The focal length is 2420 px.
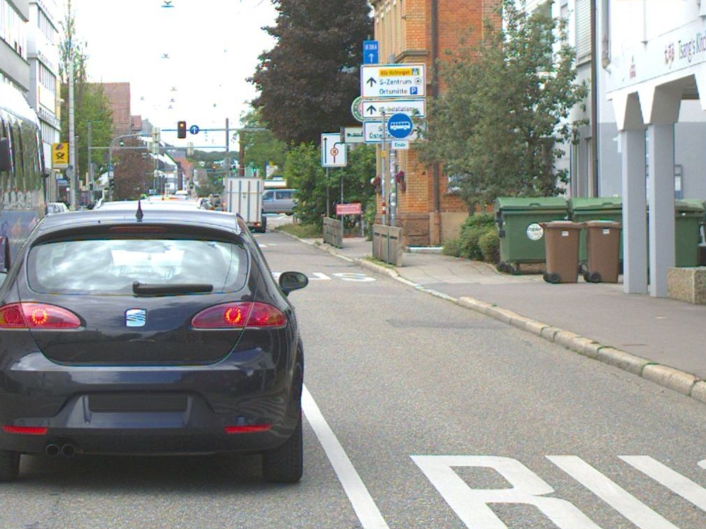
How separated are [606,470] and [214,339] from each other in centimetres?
302

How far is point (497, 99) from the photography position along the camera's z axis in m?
47.5

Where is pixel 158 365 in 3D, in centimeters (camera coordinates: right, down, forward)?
(-95, 49, 1183)

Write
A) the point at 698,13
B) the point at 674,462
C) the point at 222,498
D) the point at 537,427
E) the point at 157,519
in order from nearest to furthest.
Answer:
the point at 157,519 → the point at 222,498 → the point at 674,462 → the point at 537,427 → the point at 698,13

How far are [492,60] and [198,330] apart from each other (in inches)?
1619

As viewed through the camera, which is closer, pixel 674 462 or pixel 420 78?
pixel 674 462

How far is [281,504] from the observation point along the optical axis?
12.1 metres

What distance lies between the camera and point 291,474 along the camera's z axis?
12.1m

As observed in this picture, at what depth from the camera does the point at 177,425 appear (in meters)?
11.8

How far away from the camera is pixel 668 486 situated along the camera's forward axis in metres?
13.2

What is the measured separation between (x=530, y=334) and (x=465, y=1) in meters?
39.2

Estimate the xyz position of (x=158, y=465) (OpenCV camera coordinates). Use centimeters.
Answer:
(-97, 99, 1201)

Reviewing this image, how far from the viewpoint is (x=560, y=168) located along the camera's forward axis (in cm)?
4762

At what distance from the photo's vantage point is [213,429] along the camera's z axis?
11.9m

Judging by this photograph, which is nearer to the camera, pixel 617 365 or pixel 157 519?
pixel 157 519

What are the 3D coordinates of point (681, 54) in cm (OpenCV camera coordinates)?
(446, -284, 3314)

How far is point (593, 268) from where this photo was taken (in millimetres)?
41749

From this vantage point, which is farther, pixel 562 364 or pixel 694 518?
pixel 562 364

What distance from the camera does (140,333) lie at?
11857 millimetres

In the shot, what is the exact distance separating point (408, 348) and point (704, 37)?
27.7 ft

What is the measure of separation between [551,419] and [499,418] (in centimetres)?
37

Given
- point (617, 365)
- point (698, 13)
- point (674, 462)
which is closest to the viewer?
point (674, 462)

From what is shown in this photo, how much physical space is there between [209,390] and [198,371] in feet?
0.45
